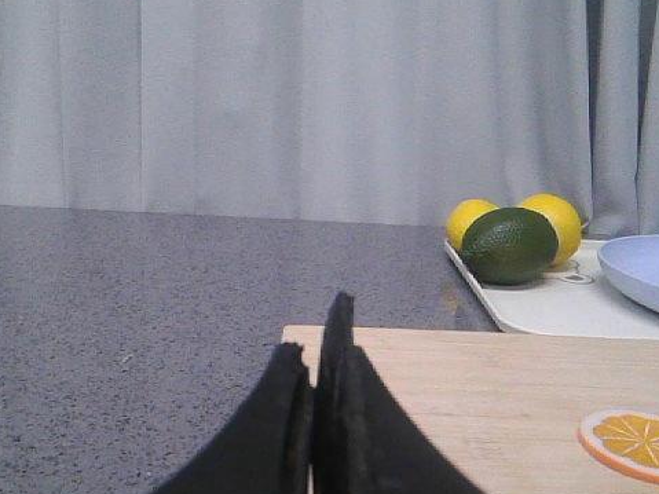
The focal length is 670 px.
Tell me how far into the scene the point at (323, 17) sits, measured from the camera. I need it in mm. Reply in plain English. The depth is 736 mm.
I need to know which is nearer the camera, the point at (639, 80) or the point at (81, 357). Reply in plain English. The point at (81, 357) is nearer the lens.
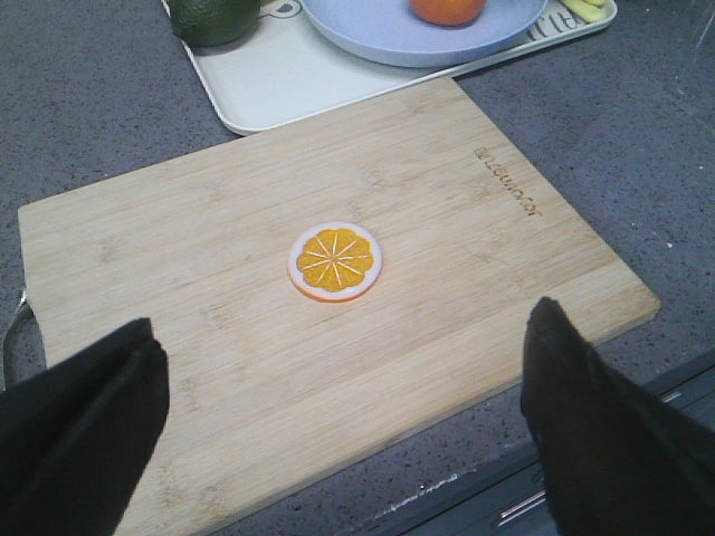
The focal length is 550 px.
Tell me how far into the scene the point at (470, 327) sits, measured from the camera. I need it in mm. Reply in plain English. The depth is 307 mm.
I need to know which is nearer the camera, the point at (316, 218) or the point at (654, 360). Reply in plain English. The point at (654, 360) is nearer the lens.
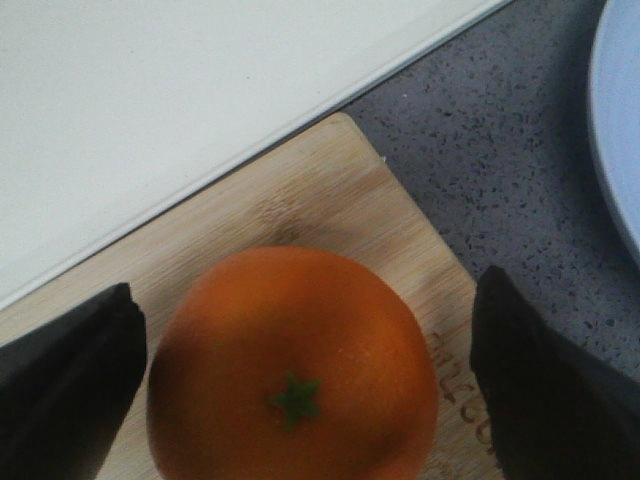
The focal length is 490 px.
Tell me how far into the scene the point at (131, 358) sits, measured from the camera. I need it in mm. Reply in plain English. The depth is 97 mm.
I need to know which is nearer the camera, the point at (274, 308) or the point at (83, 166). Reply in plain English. The point at (274, 308) is nearer the lens.
